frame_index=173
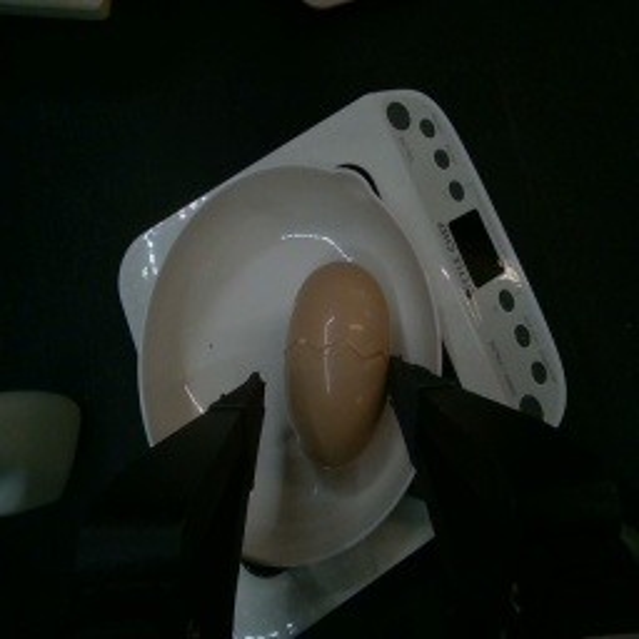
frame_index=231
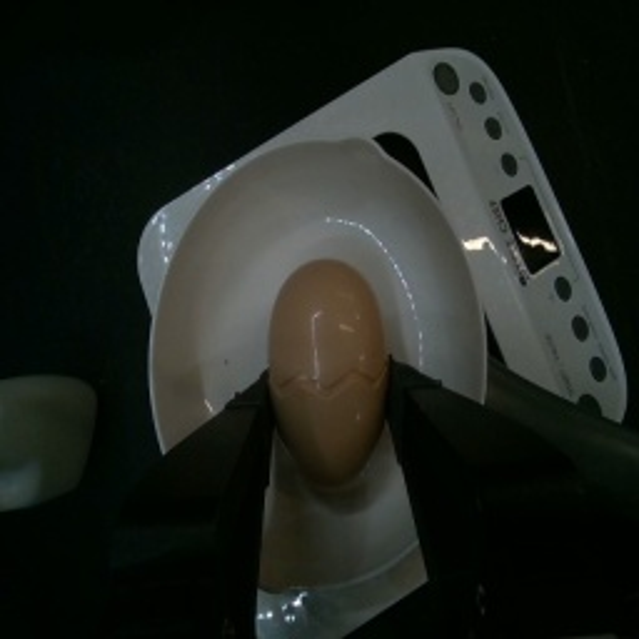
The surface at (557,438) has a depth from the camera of 15.0 cm.
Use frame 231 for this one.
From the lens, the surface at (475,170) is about 17.5 cm away.
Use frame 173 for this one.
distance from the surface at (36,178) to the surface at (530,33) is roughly 28.5 cm
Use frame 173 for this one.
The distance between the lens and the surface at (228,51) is 22.2 cm.
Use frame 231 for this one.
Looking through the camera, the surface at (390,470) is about 14.6 cm away.
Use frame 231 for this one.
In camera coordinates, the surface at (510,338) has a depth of 16.7 cm.
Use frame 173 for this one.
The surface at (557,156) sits 21.2 cm from the camera.
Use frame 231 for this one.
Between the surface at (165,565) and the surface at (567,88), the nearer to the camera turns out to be the surface at (165,565).
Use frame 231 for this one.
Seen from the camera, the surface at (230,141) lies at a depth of 19.4 cm.
